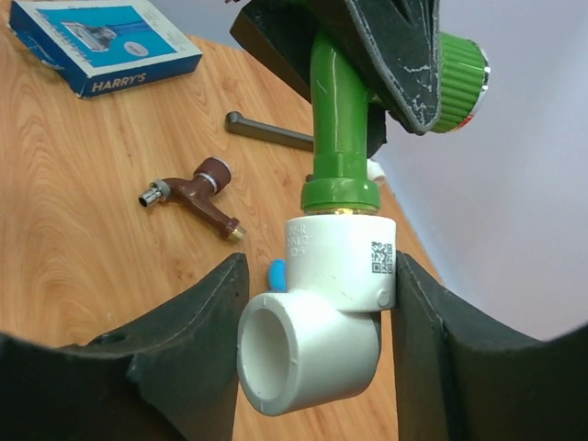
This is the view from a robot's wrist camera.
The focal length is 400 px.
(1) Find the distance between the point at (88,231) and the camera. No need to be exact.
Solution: Roughly 368 millimetres.
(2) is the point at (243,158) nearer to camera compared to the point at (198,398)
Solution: Nope.
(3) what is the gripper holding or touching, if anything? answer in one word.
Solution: elbow
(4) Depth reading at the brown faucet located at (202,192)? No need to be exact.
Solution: Roughly 439 millimetres.
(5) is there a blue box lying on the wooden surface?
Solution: yes, there is
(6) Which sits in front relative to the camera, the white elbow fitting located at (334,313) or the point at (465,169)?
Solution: The white elbow fitting located at (334,313).
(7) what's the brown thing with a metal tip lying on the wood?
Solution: it's a brown faucet.
